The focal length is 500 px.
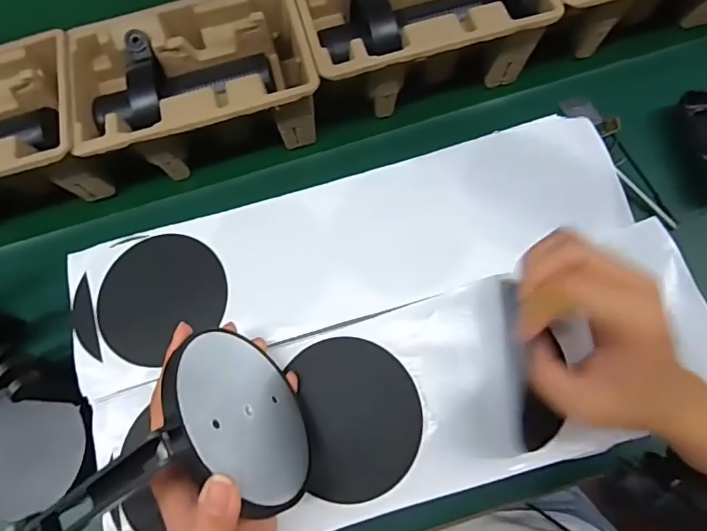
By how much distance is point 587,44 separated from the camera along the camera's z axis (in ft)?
1.69

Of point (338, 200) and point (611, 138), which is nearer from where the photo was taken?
point (338, 200)

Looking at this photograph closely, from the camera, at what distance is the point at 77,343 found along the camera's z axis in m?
0.36

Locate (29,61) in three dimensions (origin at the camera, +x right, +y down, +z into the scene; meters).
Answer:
(-0.314, -0.196, 0.445)

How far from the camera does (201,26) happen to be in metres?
0.47

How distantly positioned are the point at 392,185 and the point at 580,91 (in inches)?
10.48

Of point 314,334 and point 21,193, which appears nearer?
point 314,334

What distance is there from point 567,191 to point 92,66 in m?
0.45

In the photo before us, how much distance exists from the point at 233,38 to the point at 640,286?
409 mm

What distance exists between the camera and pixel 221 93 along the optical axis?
42.1 centimetres

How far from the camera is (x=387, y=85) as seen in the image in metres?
0.47

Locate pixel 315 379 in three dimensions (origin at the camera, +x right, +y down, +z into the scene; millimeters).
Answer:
(-26, 73, 340)

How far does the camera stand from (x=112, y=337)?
0.36m

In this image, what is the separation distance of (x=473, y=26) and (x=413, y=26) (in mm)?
53

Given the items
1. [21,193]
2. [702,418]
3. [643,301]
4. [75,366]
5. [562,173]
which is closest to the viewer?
[643,301]

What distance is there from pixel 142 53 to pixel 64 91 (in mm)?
81

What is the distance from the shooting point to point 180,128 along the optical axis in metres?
0.41

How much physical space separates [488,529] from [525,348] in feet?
1.00

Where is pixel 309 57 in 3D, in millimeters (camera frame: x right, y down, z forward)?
(-40, -185, 426)

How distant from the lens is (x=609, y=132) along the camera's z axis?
0.50 metres

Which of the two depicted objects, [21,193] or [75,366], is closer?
[75,366]

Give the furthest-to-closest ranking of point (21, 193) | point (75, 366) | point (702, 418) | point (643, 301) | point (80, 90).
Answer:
point (21, 193) → point (80, 90) → point (75, 366) → point (702, 418) → point (643, 301)

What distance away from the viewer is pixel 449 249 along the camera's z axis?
0.38 m
